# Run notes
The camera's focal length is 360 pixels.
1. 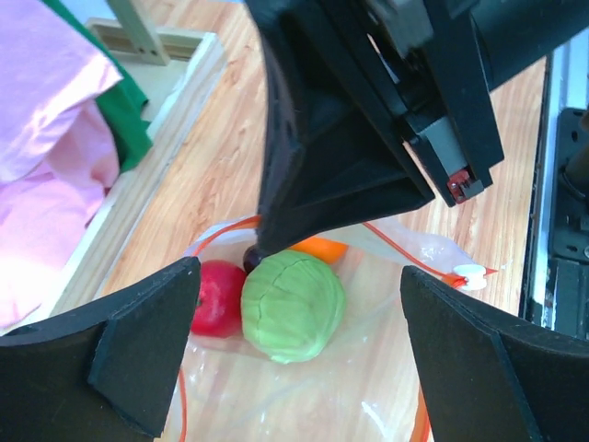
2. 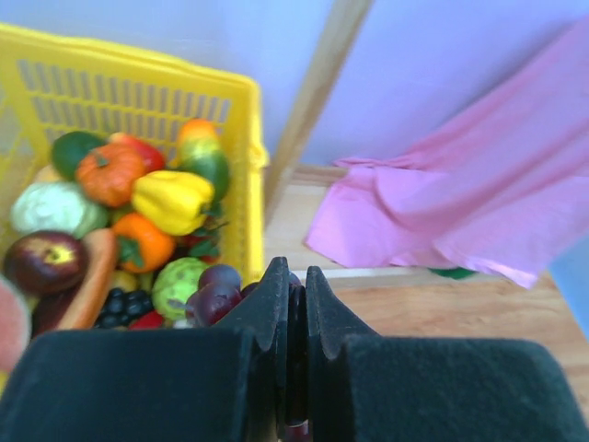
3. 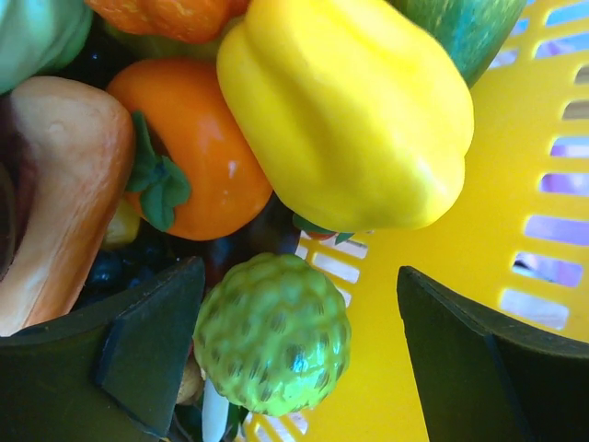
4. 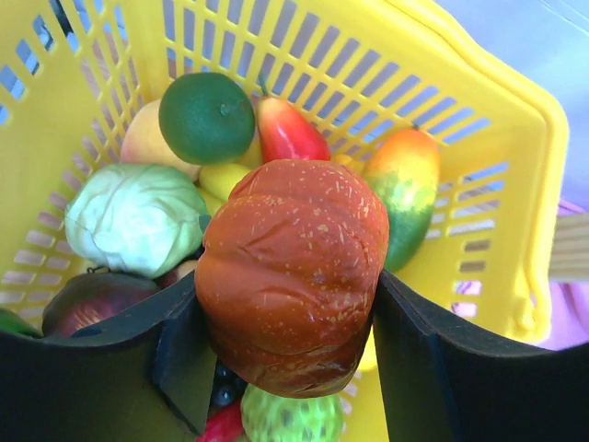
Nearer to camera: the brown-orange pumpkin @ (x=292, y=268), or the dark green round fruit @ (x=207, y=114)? brown-orange pumpkin
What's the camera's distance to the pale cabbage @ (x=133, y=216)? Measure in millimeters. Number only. 225
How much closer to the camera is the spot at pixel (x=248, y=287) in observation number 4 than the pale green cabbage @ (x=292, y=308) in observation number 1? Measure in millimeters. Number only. 200
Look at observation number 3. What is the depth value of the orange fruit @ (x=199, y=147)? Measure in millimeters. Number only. 131
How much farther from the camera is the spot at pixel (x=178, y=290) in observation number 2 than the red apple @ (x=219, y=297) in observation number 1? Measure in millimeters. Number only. 69
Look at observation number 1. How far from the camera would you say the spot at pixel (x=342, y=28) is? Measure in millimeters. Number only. 79
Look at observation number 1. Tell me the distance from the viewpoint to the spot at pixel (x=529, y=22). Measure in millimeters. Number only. 91
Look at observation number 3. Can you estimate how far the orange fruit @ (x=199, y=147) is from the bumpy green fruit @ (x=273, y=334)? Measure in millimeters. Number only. 80
